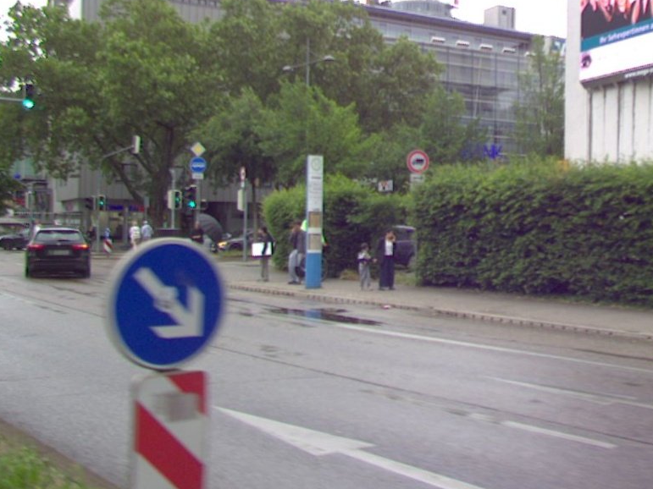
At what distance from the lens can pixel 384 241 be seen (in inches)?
842

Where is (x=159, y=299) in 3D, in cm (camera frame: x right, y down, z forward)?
(-371, 119, 2012)

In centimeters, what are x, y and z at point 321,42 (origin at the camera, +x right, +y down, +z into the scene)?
(-25, -1323, 5706)

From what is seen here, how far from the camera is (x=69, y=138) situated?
5225 cm

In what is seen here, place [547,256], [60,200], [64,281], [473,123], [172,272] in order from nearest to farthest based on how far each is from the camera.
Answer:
[547,256] → [64,281] → [172,272] → [473,123] → [60,200]

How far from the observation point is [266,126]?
4029 cm

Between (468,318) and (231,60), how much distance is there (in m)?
46.1

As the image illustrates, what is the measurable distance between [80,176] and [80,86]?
66.7 feet

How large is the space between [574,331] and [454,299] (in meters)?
5.81

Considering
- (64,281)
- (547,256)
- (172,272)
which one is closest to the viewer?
(547,256)

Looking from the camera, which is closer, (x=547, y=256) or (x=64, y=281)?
(x=547, y=256)

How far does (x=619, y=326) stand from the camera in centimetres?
1396

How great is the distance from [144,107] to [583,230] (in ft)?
116

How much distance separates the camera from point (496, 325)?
1522 centimetres

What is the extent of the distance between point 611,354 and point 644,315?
181 inches

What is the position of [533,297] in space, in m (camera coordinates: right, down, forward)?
(4.68, 1.18, 18.72)

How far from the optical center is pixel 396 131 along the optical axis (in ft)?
168

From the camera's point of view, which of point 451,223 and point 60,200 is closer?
point 451,223

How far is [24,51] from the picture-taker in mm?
51142

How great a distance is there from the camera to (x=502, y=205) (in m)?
18.7

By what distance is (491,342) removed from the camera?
12448 mm

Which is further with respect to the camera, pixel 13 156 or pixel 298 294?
pixel 13 156

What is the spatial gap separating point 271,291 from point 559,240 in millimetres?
8339
